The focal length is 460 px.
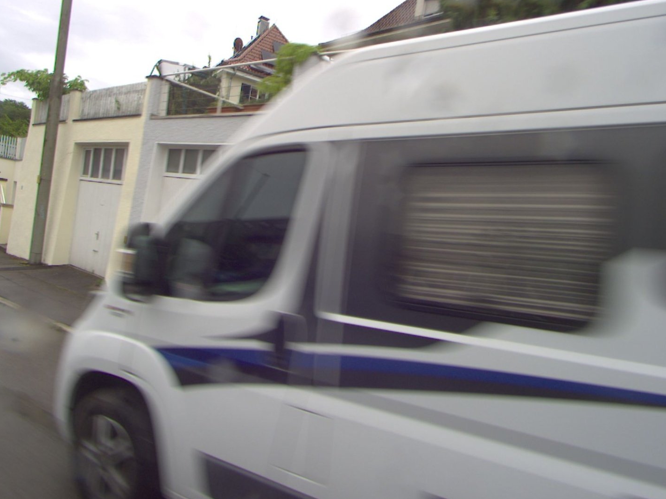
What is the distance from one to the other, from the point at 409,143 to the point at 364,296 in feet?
1.87

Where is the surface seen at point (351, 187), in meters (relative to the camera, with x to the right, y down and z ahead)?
(0.07, -0.24, 1.86)

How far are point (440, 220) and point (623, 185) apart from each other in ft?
1.91

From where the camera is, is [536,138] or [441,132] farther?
[441,132]

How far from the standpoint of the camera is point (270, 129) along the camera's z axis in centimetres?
207

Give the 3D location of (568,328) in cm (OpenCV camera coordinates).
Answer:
(72, 23, 149)

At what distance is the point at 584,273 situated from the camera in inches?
61.9

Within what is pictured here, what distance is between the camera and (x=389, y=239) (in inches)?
67.1

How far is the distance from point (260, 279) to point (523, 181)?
3.69 feet

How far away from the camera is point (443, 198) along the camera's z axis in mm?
1912

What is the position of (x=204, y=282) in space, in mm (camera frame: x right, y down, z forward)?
(-616, 151, 2157)

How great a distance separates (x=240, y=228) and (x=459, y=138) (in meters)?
1.57

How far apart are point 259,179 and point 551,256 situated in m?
1.48

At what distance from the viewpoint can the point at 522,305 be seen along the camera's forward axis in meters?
1.62

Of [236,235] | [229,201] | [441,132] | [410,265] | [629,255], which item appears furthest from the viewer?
[236,235]

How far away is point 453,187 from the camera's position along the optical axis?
1.65 m

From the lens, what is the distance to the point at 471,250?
5.38 ft

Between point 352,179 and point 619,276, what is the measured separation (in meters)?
0.92

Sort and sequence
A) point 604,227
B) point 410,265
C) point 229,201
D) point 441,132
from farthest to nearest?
point 229,201 → point 410,265 → point 441,132 → point 604,227

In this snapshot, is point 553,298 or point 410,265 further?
point 410,265

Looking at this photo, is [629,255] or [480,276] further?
[480,276]

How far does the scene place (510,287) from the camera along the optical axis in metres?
1.65

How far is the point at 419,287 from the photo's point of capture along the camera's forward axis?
1.75m
